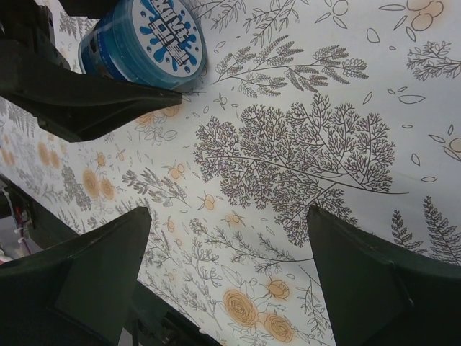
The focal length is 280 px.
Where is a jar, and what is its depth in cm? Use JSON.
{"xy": [148, 42], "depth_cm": 18.1}
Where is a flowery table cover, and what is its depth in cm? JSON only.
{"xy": [324, 104], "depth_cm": 17.2}
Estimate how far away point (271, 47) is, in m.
0.18
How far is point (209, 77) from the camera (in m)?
0.22
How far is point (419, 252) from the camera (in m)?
0.16
